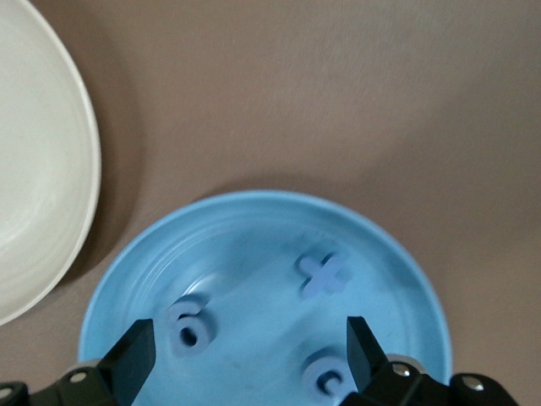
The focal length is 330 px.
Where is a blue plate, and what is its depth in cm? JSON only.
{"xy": [276, 266], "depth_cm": 19.1}
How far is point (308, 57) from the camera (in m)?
0.18
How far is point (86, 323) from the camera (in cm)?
17.2
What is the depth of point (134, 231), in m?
0.20
